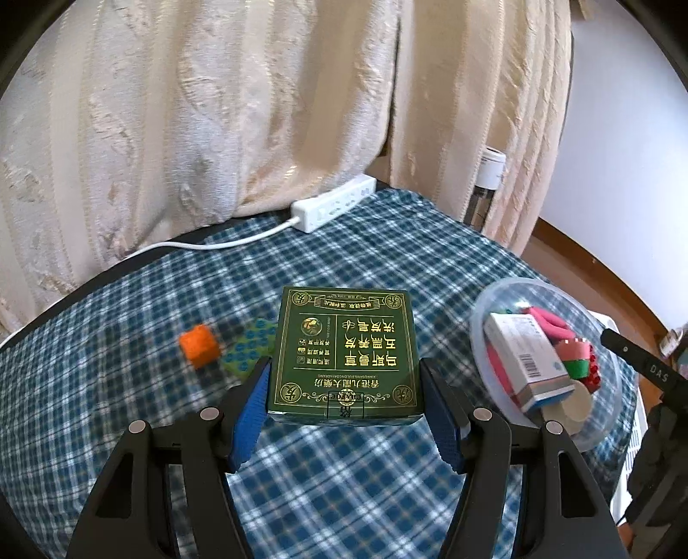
1. How far does the point at (215, 413) lie from the point of view of this shot?
Options: 7 centimetres | 11 centimetres
7 centimetres
2. What's the length of the vector from the point at (239, 88) to the point at (294, 92)?
Options: 13 centimetres | 8 centimetres
13 centimetres
3. The point at (200, 118) is how far from the camera?
Options: 43 centimetres | 22 centimetres | 11 centimetres | 84 centimetres
22 centimetres
4. How far is the point at (239, 88) from me, looking through this camera?
Options: 51 centimetres | 24 centimetres
24 centimetres
5. What distance is the point at (226, 287) from the camera at?
Options: 30 centimetres | 19 centimetres
30 centimetres
6. Camera-to-point at (251, 439) range?
Options: 8 centimetres | 4 centimetres
8 centimetres
7. How far away does the point at (294, 92) sit from the point where this was shot?
Options: 73 centimetres | 159 centimetres | 348 centimetres | 34 centimetres
34 centimetres
8. From where this photo was taken, how far away is the point at (449, 471)?
Options: 16 centimetres | 28 centimetres | 9 centimetres | 49 centimetres
16 centimetres
